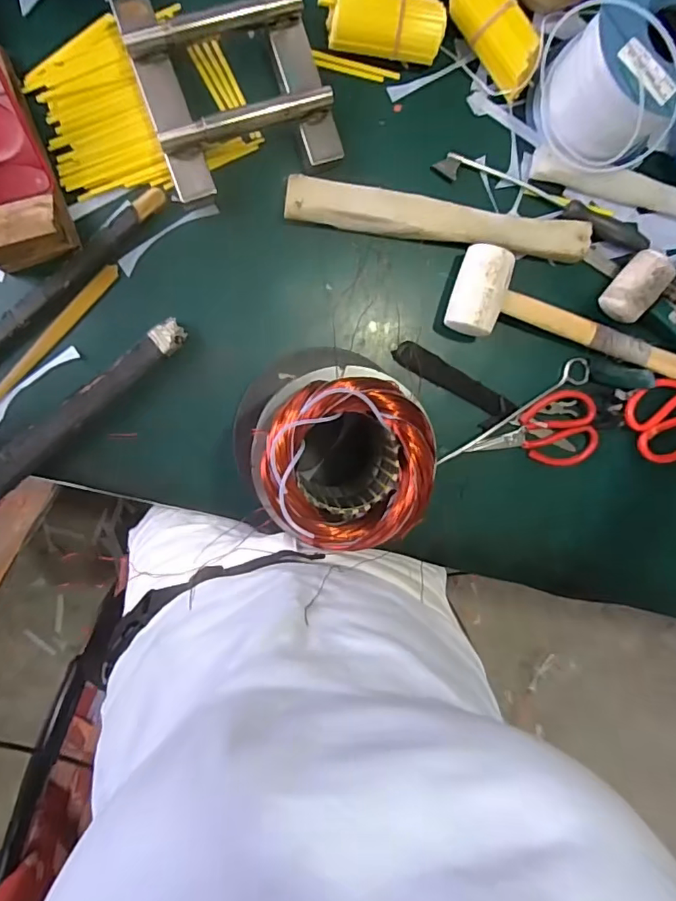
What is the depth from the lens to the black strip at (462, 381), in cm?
58.5
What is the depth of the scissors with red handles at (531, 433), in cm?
59.4
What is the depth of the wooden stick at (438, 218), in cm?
55.9
